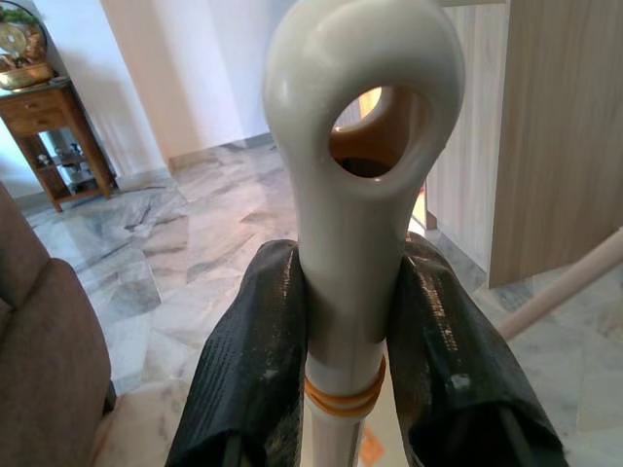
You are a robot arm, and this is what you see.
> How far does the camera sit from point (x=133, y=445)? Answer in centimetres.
95.1
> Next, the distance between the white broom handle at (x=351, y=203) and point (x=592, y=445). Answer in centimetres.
100.1
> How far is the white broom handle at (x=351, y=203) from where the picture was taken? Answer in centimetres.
6.3
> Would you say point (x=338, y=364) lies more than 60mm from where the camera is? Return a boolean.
true
